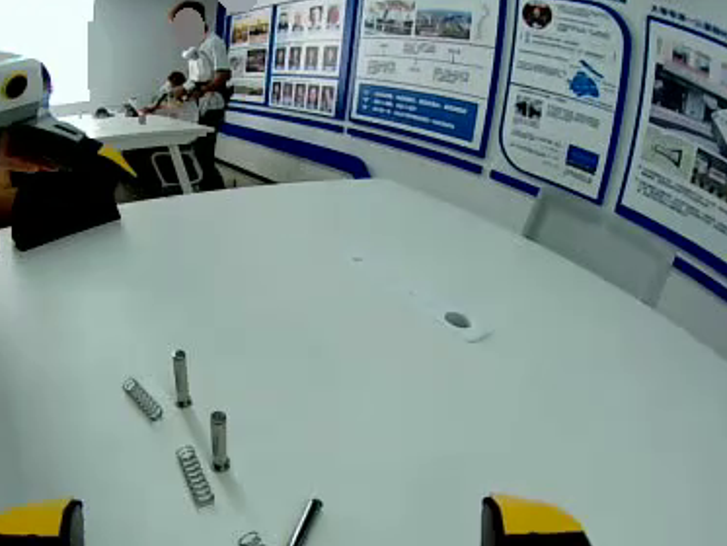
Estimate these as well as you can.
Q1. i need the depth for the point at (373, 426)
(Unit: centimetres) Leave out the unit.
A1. 36.6

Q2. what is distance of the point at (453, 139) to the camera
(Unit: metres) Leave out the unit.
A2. 2.458

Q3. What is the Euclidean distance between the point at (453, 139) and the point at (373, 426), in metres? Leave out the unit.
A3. 2.377

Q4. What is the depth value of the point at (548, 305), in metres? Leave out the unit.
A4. 0.702

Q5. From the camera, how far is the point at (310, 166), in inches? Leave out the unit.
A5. 139.2

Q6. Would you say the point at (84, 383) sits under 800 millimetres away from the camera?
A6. Yes.

